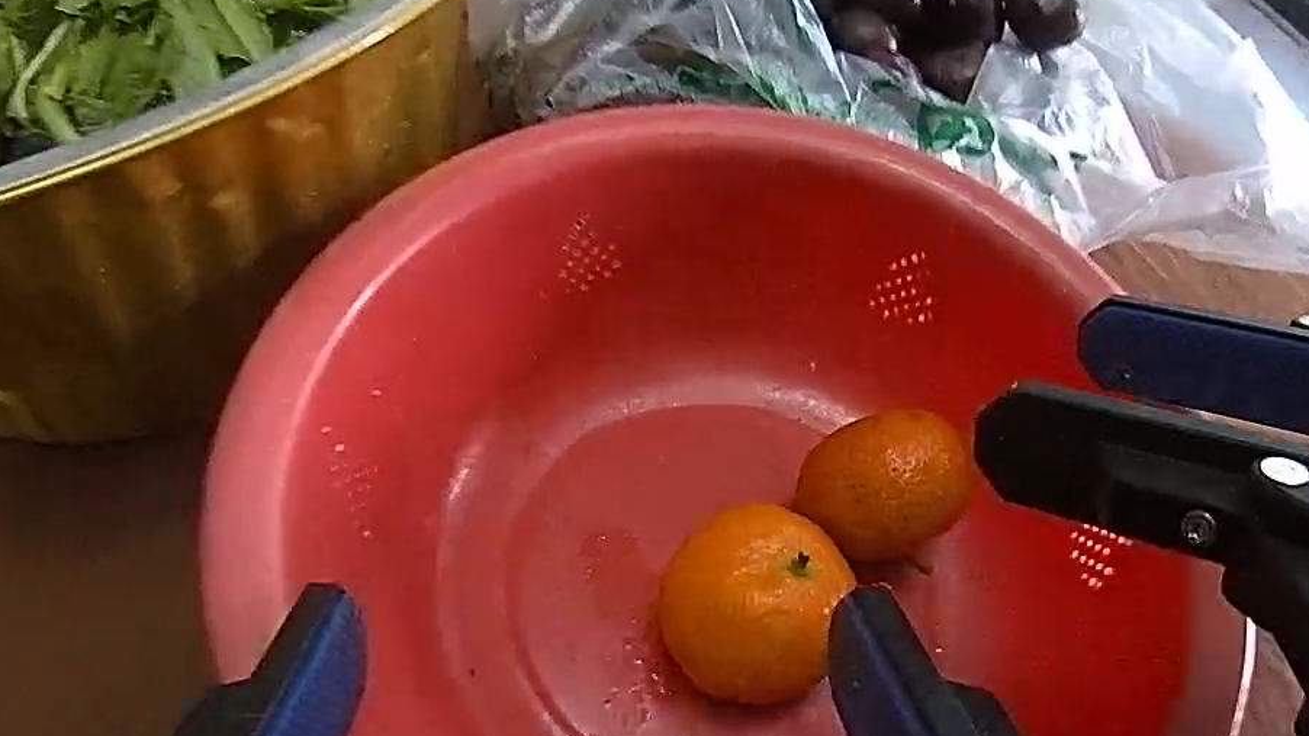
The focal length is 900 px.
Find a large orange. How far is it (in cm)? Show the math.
Pixel: (755, 581)
Endpoints: (717, 698), (783, 509)
Size in pixels = √((783 - 717)² + (698 - 509)²) = 200 px
Real size ≈ 3.9 cm
Distance from the camera = focal length × real size / size in pixels = 900 × 3.9 / 200 = 17.6 cm
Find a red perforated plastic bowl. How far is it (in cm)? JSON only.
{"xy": [602, 331], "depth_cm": 21.9}
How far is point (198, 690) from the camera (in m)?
0.171
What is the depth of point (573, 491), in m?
0.204
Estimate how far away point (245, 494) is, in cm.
14.0
